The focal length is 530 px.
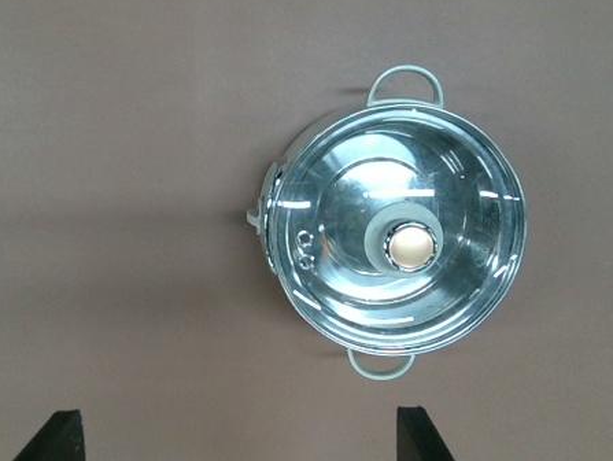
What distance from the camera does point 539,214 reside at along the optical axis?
0.644m

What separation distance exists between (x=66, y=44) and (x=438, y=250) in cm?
46.0

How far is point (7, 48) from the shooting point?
22.63 inches

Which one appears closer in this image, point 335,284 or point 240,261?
point 335,284

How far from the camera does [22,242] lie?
0.615 m

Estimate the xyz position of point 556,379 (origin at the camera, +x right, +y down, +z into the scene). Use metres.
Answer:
(0.313, 0.187, 0.683)

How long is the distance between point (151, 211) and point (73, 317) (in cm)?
16.5

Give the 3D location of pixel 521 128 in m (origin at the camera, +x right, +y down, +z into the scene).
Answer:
(0.248, -0.118, 0.625)

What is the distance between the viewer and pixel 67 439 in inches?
5.29

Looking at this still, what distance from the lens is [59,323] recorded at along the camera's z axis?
0.635m

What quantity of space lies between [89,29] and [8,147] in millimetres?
166

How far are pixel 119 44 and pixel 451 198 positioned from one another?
1.335 feet

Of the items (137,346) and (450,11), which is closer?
(450,11)

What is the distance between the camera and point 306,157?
49.7cm

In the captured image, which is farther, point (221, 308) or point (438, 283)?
point (221, 308)

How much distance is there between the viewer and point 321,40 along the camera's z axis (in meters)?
0.594

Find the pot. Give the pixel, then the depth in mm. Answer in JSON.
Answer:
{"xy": [397, 240], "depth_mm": 457}

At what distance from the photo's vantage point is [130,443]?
66.7cm
